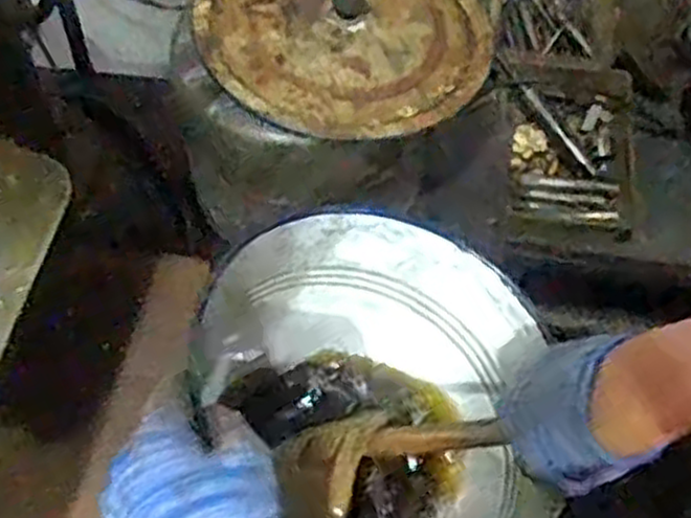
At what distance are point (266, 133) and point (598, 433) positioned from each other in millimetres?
367

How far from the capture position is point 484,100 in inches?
42.90

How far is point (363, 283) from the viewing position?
59.8 centimetres

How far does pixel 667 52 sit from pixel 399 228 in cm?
76.5

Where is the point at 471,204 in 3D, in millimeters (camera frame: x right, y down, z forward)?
(167, -72, 1077)

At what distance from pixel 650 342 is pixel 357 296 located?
0.264 m

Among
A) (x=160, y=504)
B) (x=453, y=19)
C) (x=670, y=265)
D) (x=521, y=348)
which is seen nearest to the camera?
(x=160, y=504)

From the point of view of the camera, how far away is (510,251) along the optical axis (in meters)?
1.072

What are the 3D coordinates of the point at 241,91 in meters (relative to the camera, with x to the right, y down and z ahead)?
(-0.084, -0.135, 0.655)

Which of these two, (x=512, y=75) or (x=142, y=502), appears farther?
(x=512, y=75)

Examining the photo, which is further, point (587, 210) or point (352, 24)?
point (587, 210)

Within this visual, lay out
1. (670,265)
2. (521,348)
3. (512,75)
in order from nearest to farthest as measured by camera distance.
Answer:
(521,348), (670,265), (512,75)

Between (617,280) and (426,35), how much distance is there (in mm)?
474

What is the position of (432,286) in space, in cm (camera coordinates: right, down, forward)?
(6.3, 1.9, 58.8)

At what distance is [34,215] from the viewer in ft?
1.751

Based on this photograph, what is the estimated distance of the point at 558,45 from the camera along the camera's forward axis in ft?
3.818

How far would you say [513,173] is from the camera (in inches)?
42.17

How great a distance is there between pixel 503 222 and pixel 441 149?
126mm

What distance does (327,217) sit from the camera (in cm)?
55.2

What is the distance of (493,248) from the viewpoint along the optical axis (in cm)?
107.8

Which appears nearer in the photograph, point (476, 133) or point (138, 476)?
point (138, 476)

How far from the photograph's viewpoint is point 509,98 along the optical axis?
1096 mm

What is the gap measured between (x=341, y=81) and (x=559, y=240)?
0.486 meters
